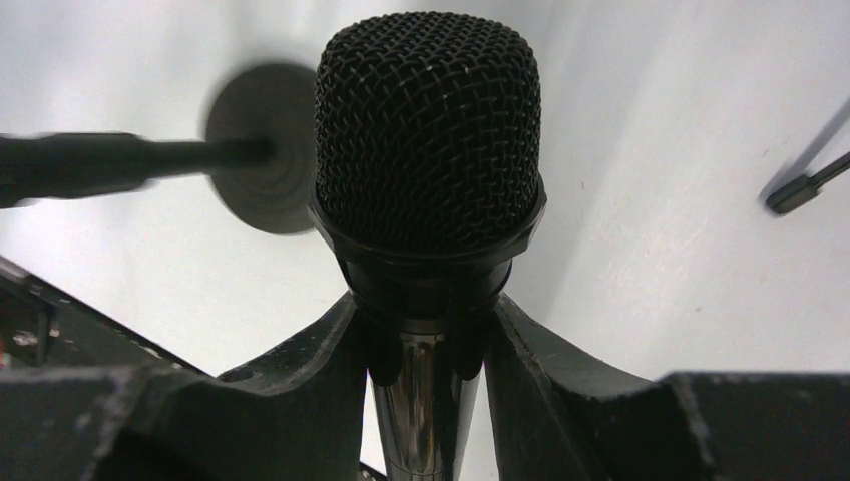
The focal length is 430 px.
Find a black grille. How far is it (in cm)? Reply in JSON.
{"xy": [429, 84], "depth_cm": 7.2}
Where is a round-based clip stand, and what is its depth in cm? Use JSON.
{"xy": [261, 107], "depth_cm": 26.7}
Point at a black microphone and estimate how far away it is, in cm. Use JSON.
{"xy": [429, 195], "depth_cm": 8.1}
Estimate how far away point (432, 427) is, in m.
0.136
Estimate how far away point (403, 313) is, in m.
0.100
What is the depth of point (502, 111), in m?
0.077
